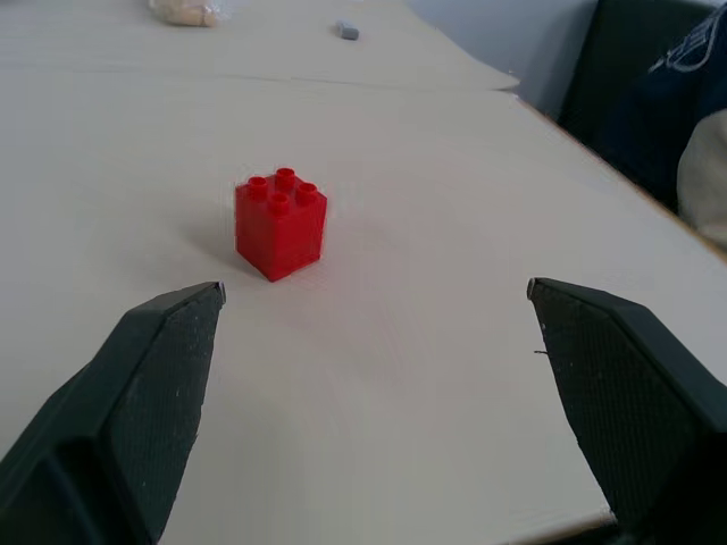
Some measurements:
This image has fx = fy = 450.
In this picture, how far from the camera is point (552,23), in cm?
89.2 centimeters.
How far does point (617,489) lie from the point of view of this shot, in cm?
7.1 centimeters.
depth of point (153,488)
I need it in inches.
2.6 inches.
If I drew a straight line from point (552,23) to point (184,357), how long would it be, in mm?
1052 millimeters.
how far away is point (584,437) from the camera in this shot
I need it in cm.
8.0 centimeters.
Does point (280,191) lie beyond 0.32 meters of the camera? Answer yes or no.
No.
